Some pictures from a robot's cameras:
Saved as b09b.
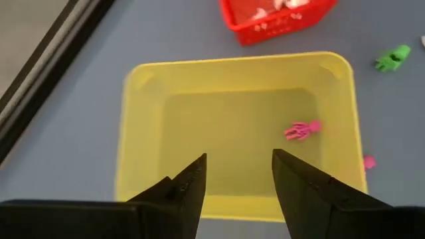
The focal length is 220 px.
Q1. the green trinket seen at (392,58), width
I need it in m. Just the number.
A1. 0.018

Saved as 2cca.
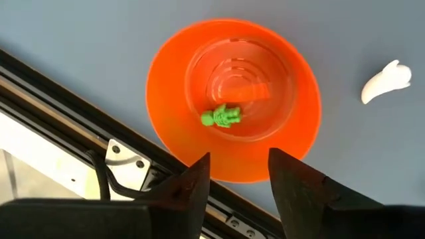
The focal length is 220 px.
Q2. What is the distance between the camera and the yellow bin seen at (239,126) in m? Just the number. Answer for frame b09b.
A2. 0.232

